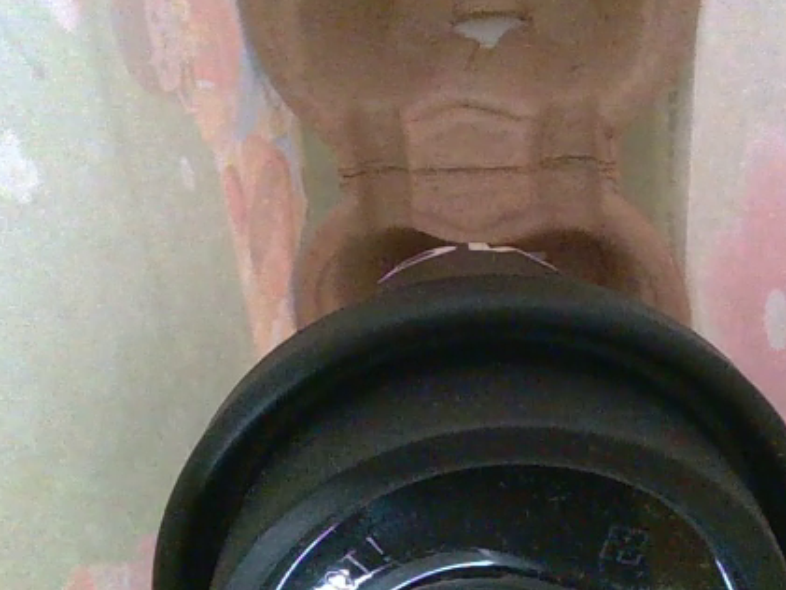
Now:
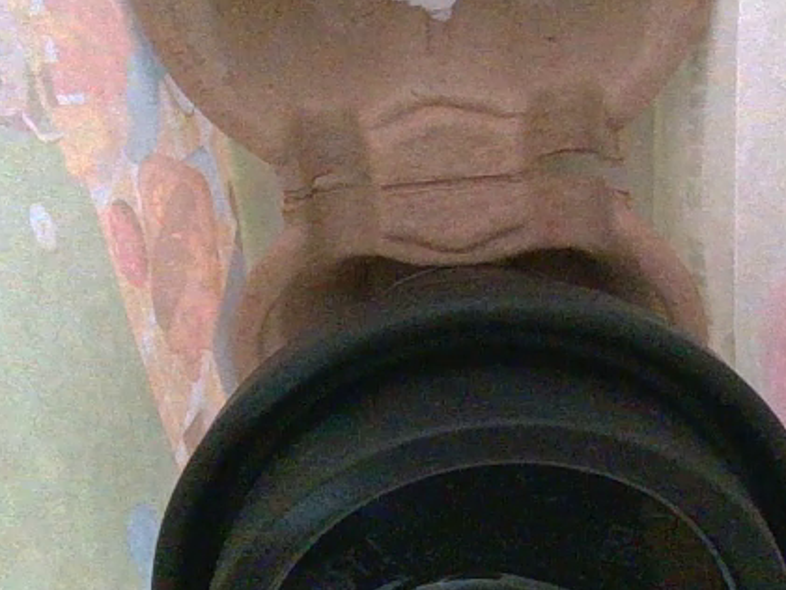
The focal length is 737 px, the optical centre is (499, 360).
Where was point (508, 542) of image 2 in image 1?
moved
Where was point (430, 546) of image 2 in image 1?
moved
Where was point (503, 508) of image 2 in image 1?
moved
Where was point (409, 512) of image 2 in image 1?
moved
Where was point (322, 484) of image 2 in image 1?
on the gripper
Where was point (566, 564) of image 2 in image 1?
moved
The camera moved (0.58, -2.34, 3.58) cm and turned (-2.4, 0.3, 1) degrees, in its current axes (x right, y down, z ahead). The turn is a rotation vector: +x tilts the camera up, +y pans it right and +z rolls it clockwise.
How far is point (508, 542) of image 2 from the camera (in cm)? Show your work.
In image 1: it moved, so can't triangulate
Depth by eye ≈ 7.4 cm
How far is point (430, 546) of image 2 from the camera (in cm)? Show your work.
In image 1: it moved, so can't triangulate
Depth by eye ≈ 7.3 cm
